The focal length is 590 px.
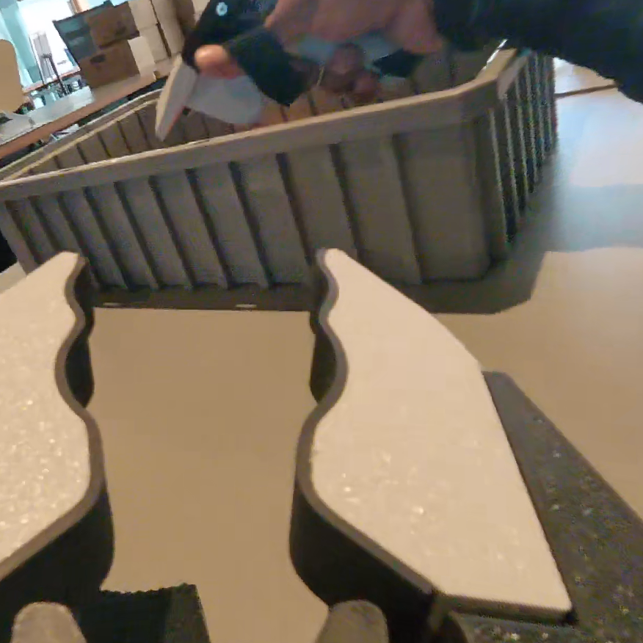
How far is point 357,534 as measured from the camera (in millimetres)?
69

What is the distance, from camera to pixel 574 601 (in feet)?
0.223

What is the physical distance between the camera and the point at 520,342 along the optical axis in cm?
27.7

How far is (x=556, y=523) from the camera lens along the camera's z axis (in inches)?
2.97

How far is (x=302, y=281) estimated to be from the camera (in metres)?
0.367

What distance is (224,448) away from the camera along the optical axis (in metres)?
0.258

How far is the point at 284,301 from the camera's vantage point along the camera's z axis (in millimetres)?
359

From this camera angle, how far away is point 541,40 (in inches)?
11.44
